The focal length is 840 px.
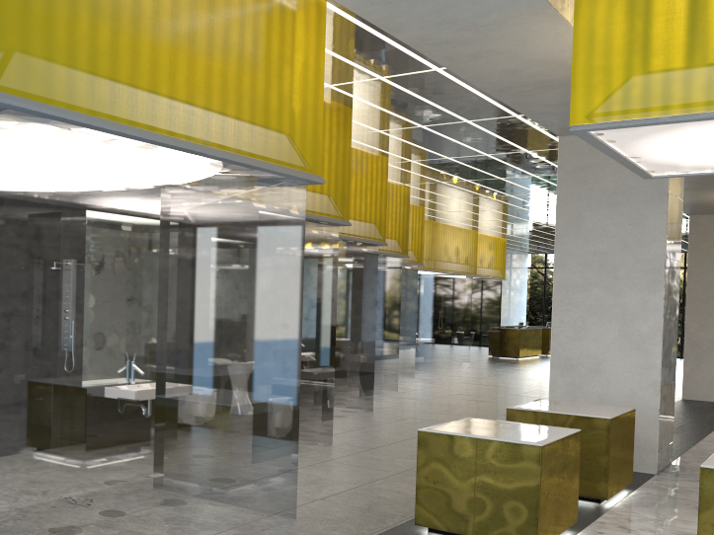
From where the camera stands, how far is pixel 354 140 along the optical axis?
18340 mm

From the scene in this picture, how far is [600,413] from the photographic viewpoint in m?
12.1

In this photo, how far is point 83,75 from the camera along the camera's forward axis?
6.45 meters

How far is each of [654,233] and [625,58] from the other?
679 cm

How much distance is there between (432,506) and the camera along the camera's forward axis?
30.8 feet

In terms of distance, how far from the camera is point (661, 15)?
26.6 feet

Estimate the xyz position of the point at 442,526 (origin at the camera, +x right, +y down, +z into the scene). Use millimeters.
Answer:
(883, 2776, 9313)

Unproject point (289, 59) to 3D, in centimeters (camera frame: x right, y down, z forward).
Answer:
(-73, -222, 923)

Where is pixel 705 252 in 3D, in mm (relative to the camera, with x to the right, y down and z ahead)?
(9720, -365, 27287)

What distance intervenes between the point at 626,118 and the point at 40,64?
5069 millimetres

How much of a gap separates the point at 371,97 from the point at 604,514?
7251 mm

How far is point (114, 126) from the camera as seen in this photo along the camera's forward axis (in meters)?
6.71

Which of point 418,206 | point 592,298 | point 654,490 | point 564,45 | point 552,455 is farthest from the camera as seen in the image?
point 418,206

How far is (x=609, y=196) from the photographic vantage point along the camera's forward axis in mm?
14811

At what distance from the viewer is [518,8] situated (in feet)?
28.7

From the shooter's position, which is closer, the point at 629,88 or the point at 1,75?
the point at 1,75

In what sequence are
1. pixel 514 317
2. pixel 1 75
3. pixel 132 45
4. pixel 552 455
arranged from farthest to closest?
1. pixel 514 317
2. pixel 552 455
3. pixel 132 45
4. pixel 1 75

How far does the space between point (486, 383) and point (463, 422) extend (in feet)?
63.5

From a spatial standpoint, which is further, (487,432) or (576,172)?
(576,172)

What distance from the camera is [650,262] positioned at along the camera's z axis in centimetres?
1449

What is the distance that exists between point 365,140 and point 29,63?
1259 cm

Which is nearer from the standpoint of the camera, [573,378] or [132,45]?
[132,45]

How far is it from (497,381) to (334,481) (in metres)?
19.1
